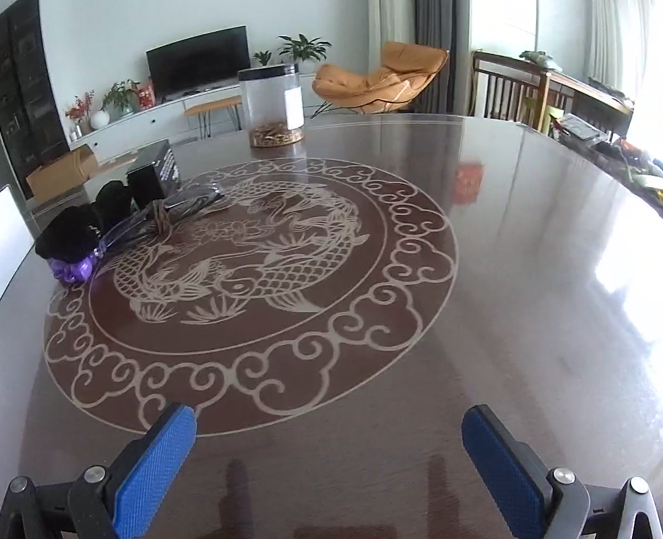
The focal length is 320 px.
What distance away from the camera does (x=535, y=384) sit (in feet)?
0.463

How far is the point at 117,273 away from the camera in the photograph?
0.766ft

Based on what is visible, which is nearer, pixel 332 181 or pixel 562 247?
pixel 562 247

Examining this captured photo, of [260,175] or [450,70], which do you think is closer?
[260,175]

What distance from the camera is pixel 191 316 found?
190 mm

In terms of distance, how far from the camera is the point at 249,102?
41.1cm

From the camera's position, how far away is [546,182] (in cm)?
35.3

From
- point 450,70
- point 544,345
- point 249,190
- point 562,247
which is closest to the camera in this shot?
point 544,345

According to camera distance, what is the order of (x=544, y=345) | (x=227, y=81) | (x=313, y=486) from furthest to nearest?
(x=227, y=81)
(x=544, y=345)
(x=313, y=486)

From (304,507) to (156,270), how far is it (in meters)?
0.207

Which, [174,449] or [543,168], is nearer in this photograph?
[174,449]

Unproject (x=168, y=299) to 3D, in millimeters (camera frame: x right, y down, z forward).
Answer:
(-114, 18, 203)

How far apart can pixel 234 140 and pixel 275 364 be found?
0.448m

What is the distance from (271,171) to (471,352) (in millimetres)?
296

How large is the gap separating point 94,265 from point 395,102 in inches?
78.07

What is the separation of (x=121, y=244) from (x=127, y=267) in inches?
1.84

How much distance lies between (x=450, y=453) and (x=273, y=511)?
82 mm

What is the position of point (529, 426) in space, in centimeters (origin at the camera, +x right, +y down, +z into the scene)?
(10.1, 7.5, 12.3)

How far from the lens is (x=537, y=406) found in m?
0.130

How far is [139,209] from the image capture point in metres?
0.287

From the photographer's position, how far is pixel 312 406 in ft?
0.464

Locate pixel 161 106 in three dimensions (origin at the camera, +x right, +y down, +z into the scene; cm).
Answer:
(-146.9, -150.2, 226.8)

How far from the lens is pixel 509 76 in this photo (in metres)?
1.787
